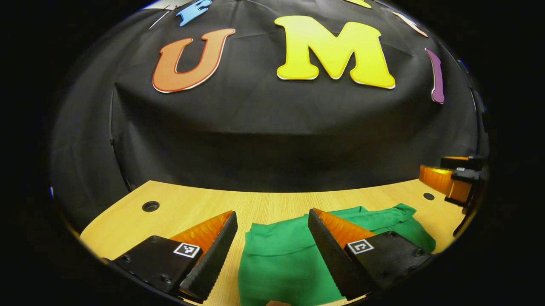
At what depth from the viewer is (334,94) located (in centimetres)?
28.1

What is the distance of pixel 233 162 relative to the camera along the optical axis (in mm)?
368

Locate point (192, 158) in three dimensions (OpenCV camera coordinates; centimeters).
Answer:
(-24.2, 1.4, 36.5)

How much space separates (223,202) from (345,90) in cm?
44.1

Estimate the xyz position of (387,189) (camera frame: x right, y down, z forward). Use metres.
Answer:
(0.375, 0.130, 0.315)

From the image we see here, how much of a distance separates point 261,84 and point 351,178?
0.40m

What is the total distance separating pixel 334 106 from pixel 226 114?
0.27 m

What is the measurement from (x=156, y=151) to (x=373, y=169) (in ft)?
2.43

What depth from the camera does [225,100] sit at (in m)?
0.30

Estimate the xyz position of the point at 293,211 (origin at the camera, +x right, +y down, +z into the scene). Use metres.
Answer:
(0.047, 0.143, 0.278)

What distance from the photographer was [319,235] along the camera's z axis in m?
0.10

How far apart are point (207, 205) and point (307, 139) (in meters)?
0.31

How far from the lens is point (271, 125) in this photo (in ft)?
1.06

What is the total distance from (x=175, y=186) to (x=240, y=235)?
293mm

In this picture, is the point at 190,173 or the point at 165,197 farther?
the point at 190,173

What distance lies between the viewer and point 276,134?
33.3cm

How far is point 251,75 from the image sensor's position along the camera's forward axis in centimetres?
28.4

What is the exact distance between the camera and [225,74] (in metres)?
0.28

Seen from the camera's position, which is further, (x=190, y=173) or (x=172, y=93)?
(x=190, y=173)

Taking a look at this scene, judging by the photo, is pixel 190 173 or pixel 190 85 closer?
pixel 190 85

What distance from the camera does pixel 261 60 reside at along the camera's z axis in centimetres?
26.8
